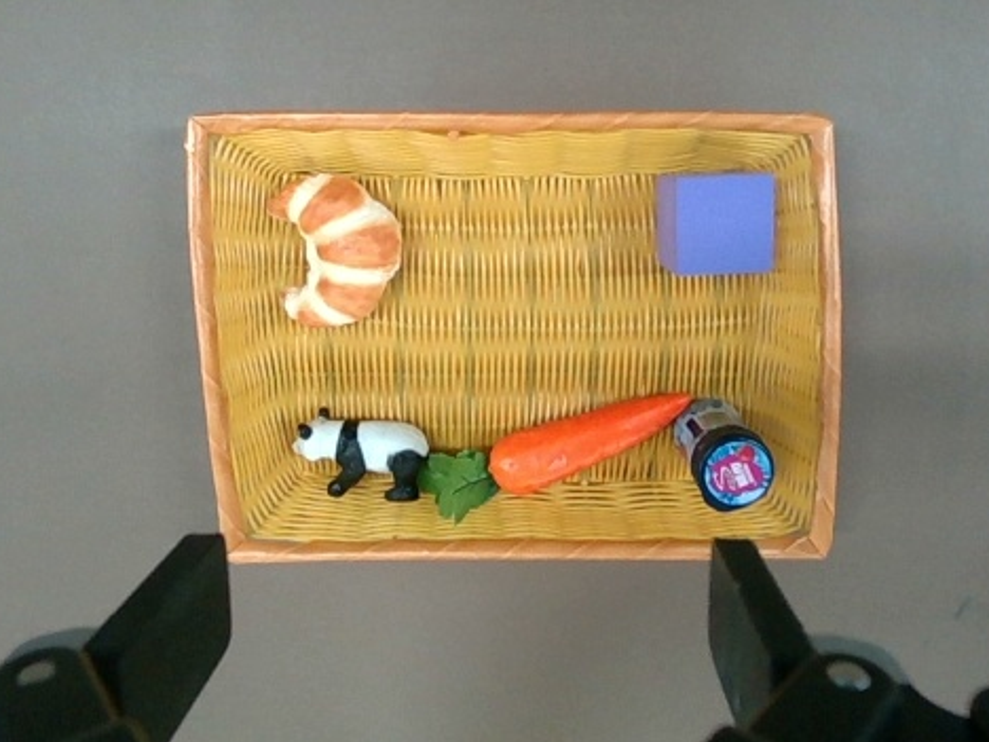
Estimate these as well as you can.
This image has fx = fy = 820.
How long is the tray, as best you can tell (centimetres)? Reply in plain English.

In the real world, the longest dimension of the tray is about 39.5 centimeters.

Is the tray's width under 70 centimeters? (Y/N)

Y

How far off is the tray from whoever took this picture (centimetres)? Reply in plain English.

The estimated depth of the tray from the camera is 56.7 centimeters.

